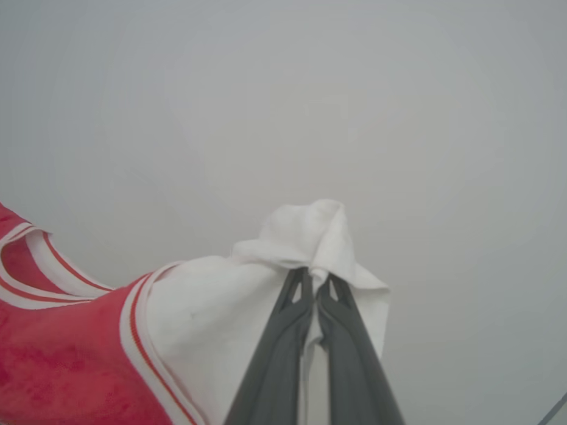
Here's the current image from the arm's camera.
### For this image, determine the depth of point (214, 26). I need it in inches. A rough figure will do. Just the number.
17

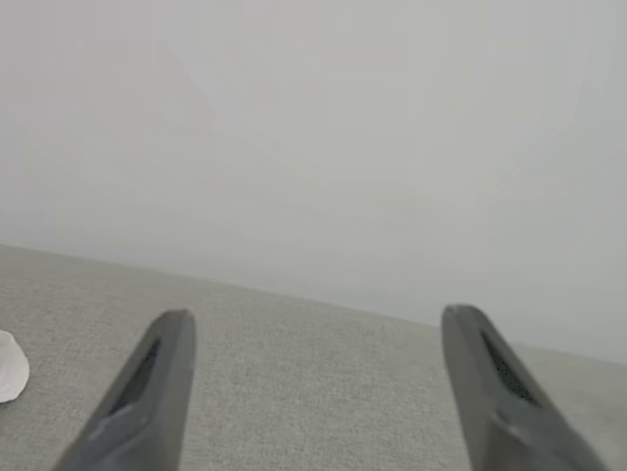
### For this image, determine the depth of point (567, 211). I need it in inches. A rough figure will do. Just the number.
24

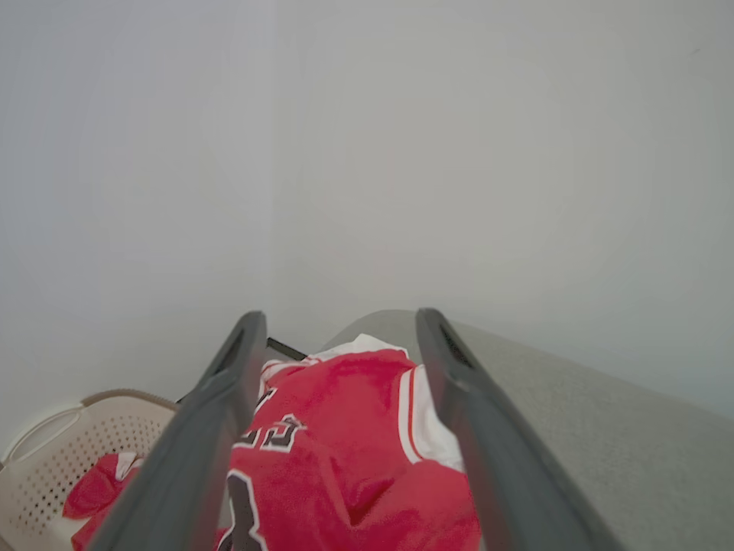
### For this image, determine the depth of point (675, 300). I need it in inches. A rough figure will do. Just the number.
19

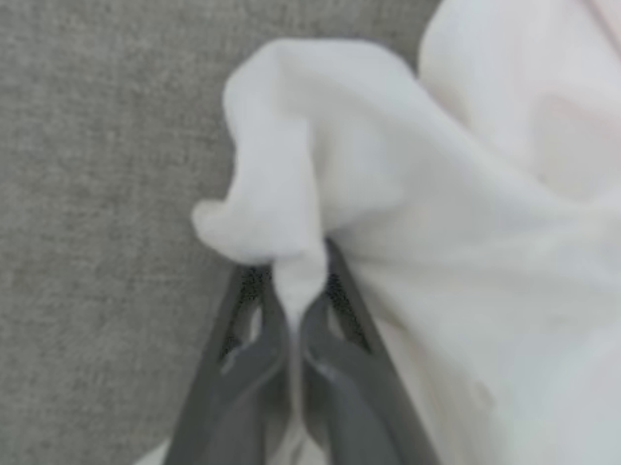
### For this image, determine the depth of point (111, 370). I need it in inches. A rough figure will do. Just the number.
4

